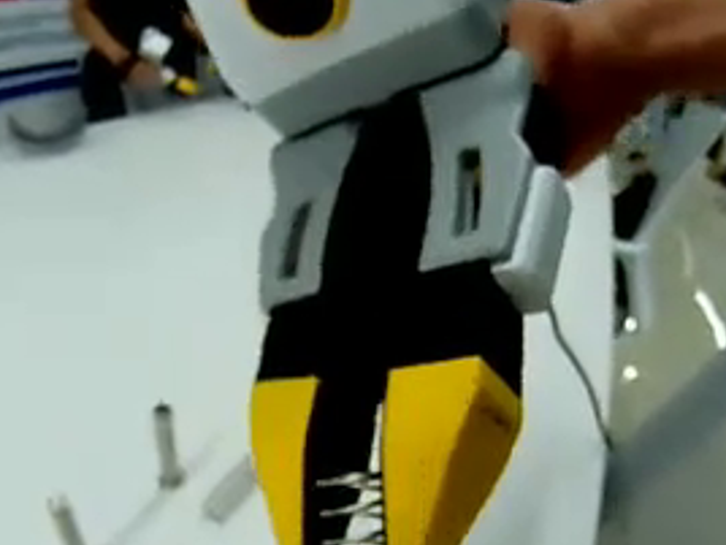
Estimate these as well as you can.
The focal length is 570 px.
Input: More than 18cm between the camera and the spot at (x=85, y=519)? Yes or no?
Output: yes
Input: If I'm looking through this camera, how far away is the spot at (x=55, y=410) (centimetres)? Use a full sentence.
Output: The camera's distance to the spot at (x=55, y=410) comes out to 36.5cm.
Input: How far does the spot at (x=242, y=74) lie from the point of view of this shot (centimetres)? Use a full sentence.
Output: From where the picture was taken, the spot at (x=242, y=74) is about 15.0cm away.
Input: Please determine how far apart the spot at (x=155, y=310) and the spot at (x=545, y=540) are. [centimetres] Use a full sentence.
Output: Measured point to point, the spot at (x=155, y=310) and the spot at (x=545, y=540) are 38.5cm apart.
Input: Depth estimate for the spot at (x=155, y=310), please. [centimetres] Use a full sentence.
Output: The spot at (x=155, y=310) appears at a camera distance of 50.7cm.
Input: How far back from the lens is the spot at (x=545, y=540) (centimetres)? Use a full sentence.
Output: The distance from the camera to the spot at (x=545, y=540) is 31.1cm.
